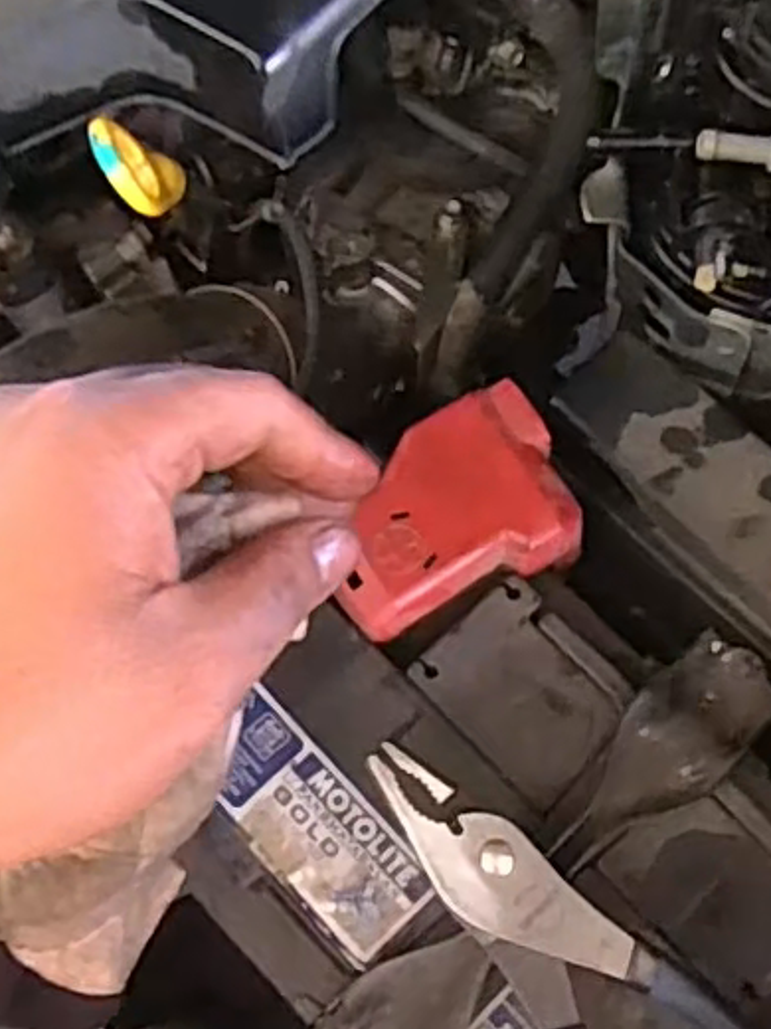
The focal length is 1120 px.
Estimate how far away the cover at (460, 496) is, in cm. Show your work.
Opposite edges: (339, 607), (578, 502)
Real size: about 9.0 cm
Size in pixels = sqrt((578 - 339)^2 + (607 - 502)^2) = 261 px
Distance = focal length * real size / size in pixels = 1120 * 9.0 / 261 = 38.6 cm
